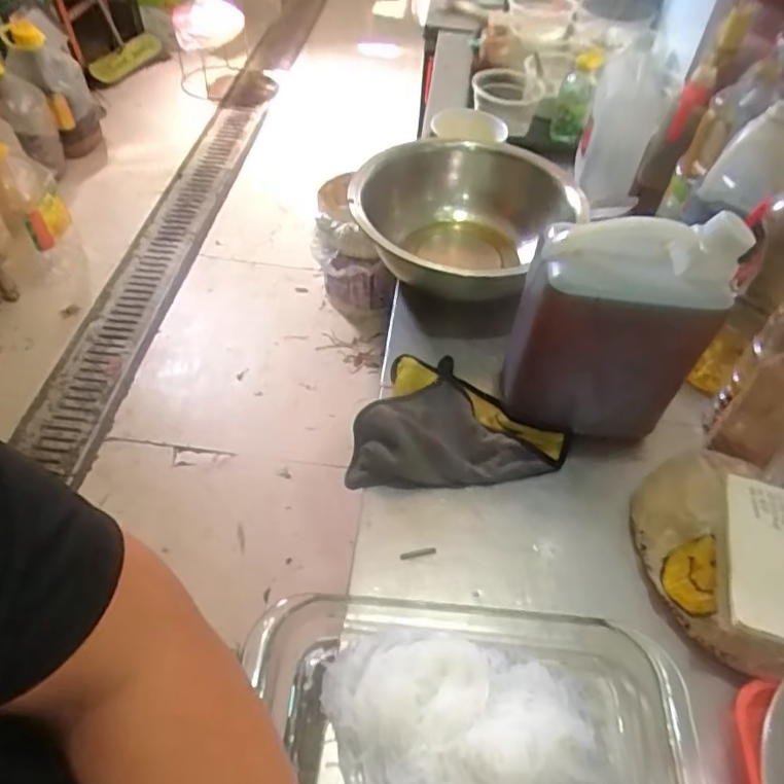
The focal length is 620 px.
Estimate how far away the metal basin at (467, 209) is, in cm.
93.4
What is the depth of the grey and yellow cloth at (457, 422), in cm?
75.1
